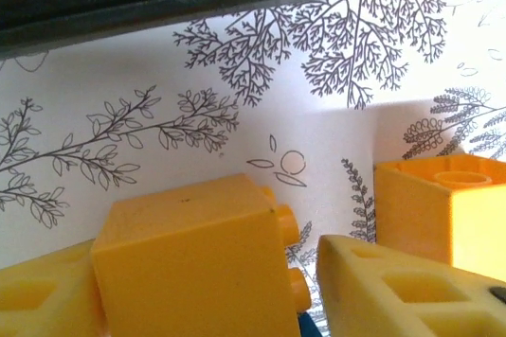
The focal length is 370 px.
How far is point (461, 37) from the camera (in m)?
0.111
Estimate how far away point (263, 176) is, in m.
0.107
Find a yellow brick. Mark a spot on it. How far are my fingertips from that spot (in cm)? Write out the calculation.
Where the fingertips would meet: pixel (219, 252), depth: about 9.4 cm
Yellow brick: pixel (189, 258), depth: about 7.2 cm
Forward = object depth - fingertip depth = 7.2 - 9.4 = -2.2 cm
Right of the fingertips: about -0.6 cm
Down from the fingertips: about -0.7 cm
Distance = sqrt(forward^2 + right^2 + down^2) = sqrt((-2.2)^2 + (-0.6)^2 + (-0.7)^2) = 2.4 cm
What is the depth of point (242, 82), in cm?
10.4
